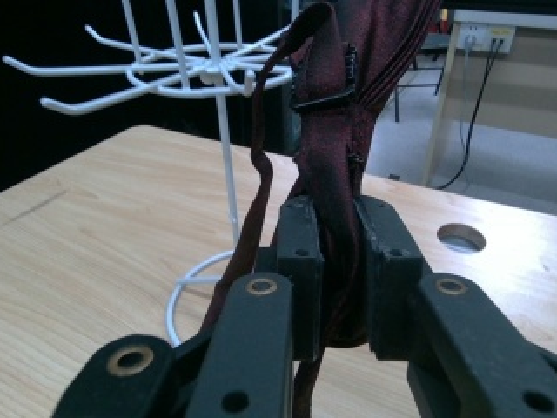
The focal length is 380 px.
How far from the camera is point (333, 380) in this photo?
0.27m

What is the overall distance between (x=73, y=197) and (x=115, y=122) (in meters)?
0.65

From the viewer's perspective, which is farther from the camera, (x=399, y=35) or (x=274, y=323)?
(x=399, y=35)

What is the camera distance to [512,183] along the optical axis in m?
1.61

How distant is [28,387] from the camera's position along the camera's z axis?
0.945 ft

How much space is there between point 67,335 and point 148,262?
9.5cm

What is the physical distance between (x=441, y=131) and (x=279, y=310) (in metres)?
1.67

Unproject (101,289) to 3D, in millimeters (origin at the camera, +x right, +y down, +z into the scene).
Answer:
(-163, 75, 363)

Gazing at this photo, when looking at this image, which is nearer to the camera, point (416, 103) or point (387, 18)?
point (387, 18)

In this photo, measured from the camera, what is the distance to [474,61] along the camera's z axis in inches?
50.09

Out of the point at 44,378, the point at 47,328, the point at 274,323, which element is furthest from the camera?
the point at 47,328

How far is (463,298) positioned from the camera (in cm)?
6.5

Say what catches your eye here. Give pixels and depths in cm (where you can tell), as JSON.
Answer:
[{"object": "strap", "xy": [258, 201]}, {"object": "fabric", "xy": [336, 175], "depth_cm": 9.2}]

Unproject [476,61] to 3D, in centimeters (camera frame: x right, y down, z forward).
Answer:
(69.1, -51.5, 127.0)

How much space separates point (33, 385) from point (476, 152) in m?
2.01

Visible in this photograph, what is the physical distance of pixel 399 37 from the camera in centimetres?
9.5

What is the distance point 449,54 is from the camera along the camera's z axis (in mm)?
1299

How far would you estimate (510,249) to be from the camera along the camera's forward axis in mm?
371
